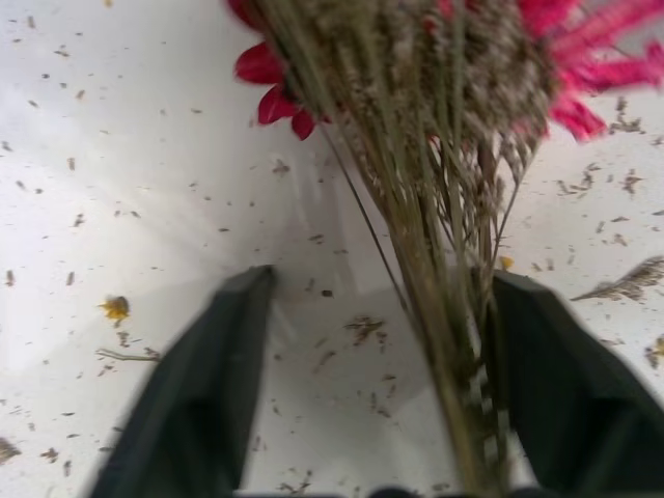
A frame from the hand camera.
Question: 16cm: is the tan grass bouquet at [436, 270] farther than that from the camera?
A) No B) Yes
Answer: A

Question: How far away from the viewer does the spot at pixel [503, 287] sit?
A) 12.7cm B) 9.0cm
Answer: B

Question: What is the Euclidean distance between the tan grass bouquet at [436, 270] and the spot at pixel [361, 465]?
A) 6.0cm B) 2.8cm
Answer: A

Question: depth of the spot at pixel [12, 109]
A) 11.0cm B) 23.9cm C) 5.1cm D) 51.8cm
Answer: A

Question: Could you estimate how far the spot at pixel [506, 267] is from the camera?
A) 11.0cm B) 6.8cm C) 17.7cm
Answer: A

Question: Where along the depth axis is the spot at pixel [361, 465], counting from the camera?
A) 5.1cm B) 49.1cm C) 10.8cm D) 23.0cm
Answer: C

